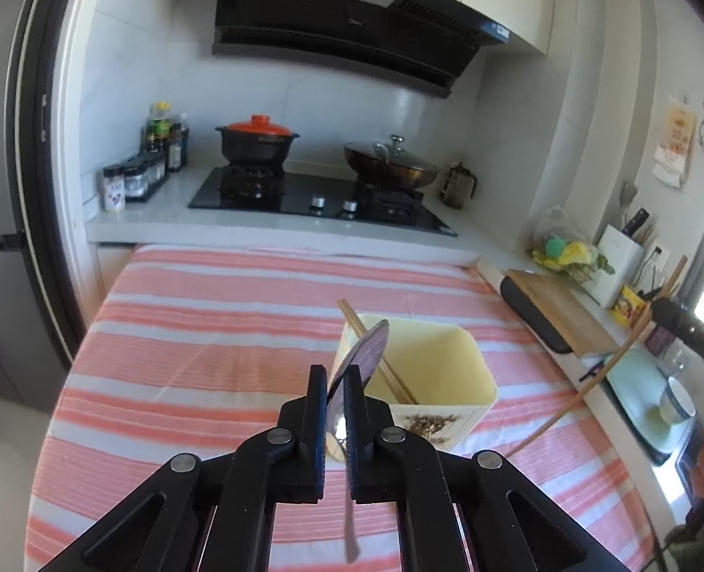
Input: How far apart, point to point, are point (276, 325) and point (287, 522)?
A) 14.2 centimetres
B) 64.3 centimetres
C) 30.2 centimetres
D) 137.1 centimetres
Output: C
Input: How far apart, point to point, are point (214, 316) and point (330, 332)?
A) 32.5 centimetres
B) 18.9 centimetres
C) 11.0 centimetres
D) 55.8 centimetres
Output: B
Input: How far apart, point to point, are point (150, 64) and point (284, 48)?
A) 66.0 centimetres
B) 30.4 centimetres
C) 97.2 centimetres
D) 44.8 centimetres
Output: D
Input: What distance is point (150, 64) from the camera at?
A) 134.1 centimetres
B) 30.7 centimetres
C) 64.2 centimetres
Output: C
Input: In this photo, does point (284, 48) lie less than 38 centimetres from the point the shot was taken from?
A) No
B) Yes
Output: A
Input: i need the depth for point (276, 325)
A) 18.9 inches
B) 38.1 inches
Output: A
